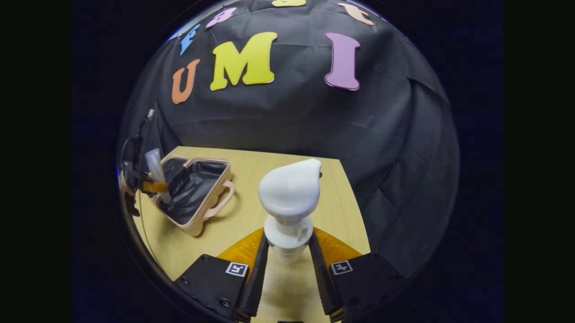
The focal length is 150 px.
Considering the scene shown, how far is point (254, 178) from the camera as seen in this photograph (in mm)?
564

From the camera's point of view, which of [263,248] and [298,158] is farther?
[298,158]

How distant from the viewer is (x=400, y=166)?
2.249ft

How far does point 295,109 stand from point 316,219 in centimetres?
51.1

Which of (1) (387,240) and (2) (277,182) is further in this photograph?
(1) (387,240)

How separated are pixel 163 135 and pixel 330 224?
4.033 ft

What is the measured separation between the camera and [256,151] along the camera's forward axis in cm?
76.6

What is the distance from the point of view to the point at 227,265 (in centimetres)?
6.9

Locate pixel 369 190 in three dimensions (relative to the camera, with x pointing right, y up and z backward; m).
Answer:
(0.565, -0.123, -0.881)

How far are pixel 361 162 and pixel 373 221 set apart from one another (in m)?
0.553

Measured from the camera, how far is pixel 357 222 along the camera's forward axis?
39.7 centimetres

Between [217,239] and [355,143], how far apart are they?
2.441ft

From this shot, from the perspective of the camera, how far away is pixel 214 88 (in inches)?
21.59

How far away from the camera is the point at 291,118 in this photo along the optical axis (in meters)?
0.626

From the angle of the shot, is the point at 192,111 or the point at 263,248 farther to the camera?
the point at 192,111

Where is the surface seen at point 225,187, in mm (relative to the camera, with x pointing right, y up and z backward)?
(-209, -50, -480)

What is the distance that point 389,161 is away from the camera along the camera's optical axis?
715mm
